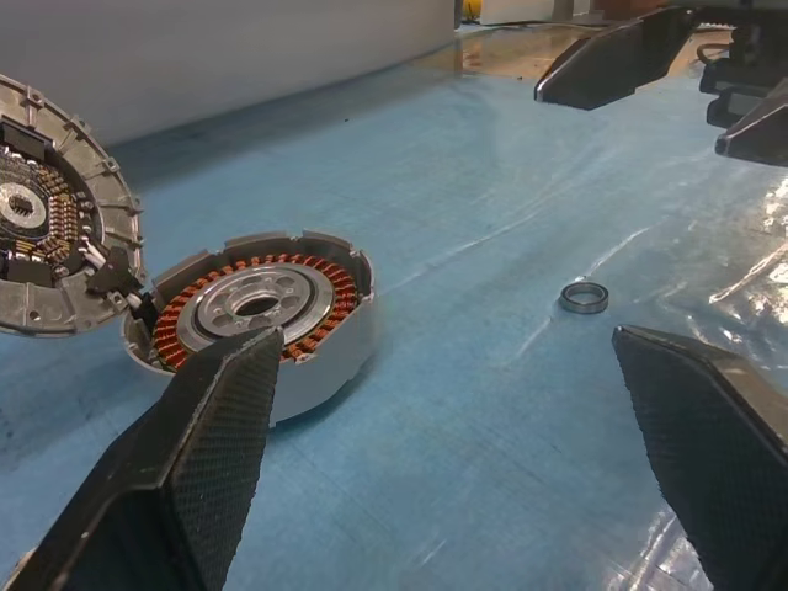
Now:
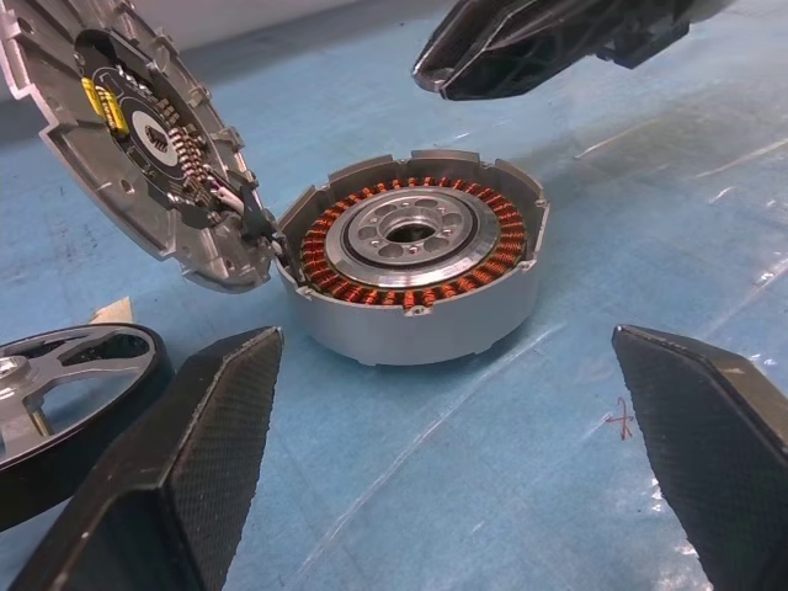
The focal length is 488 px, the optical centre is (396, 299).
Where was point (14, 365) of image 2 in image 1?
out of view
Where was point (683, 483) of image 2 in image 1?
on the gripper
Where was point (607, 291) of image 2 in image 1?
hidden
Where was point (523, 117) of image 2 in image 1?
[507, 225]
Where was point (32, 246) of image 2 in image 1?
out of view
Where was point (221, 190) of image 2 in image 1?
moved
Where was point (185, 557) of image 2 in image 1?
on the gripper
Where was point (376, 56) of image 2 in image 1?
[324, 153]
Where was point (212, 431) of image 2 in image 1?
on the gripper
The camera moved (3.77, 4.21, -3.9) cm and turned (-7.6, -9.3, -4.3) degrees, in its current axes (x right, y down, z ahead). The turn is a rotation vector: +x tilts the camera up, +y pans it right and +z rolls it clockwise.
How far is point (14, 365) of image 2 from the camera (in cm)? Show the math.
Match in image 1: out of view, so can't triangulate
Estimated depth ≈ 15.1 cm
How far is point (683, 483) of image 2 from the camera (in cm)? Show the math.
Match in image 1: it moves with the camera, so can't triangulate
Estimated depth ≈ 8.0 cm
